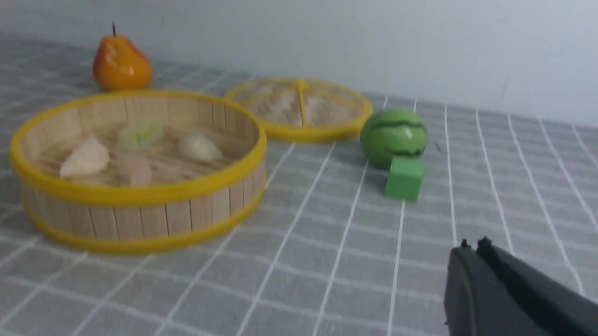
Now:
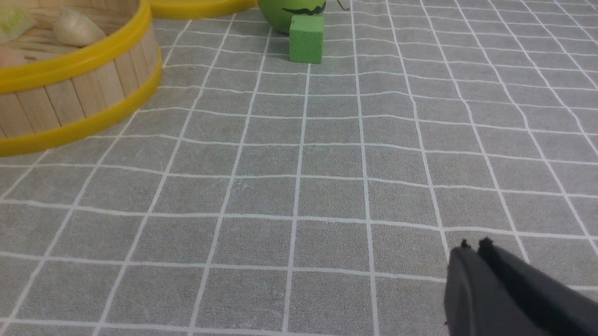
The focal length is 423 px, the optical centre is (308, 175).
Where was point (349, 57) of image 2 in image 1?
[445, 202]
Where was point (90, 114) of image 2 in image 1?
[198, 227]
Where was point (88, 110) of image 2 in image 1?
[197, 224]
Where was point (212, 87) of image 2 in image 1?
[309, 214]
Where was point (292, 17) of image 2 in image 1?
[393, 157]
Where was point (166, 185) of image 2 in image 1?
[254, 313]
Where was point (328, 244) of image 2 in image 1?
out of view
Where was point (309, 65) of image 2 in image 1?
[403, 202]
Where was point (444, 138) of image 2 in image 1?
hidden
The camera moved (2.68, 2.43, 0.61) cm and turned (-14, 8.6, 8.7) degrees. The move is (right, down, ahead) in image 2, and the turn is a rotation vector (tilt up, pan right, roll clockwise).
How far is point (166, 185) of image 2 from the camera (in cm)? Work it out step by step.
In image 1: (254, 313)
Lens distortion: small
Without the rotation = (254, 313) rotated by (14, -8.6, -8.7) degrees = (206, 219)
Parallax in x = 206 - 166 = 40 px
Pixels from centre = 206 - 308 = -102 px
Depth = (focal length * move right - pixels from centre * move ahead) / parallax = (423 * 2.68 - (-102) * 0.61) / 40 = (1133.64 - (-62.22)) / 40 = 1195.86 / 40 = 29.9 cm
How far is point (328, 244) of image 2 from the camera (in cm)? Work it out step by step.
In image 1: out of view, so can't triangulate
Depth by eye ≈ 26.3 cm
